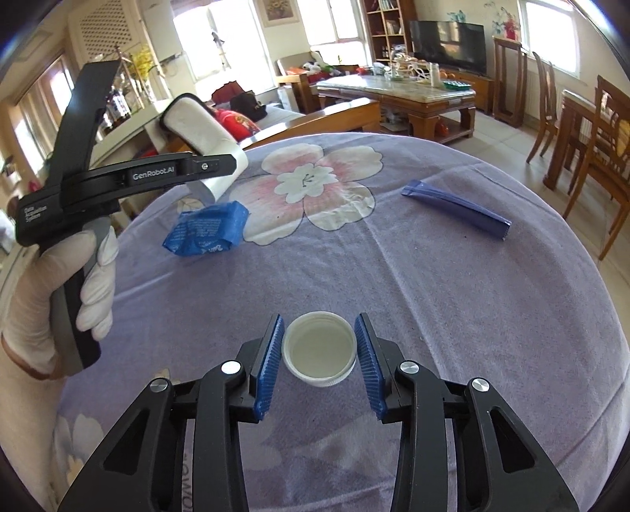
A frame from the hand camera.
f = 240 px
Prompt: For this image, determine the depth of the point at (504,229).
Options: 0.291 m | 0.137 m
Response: 0.137 m

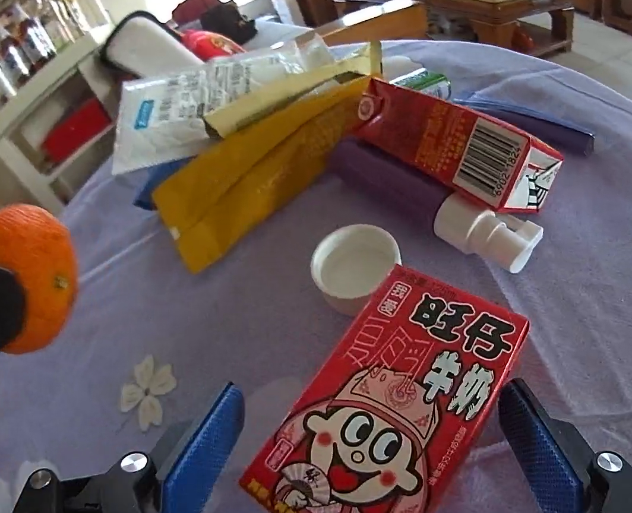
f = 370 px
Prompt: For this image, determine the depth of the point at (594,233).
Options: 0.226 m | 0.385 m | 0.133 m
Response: 0.133 m

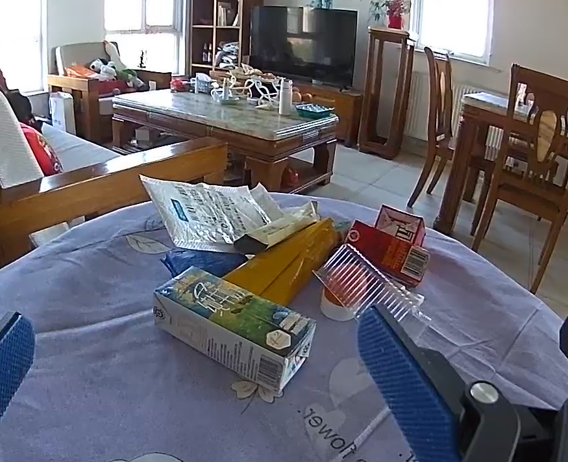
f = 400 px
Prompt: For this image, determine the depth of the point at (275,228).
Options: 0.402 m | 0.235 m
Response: 0.402 m

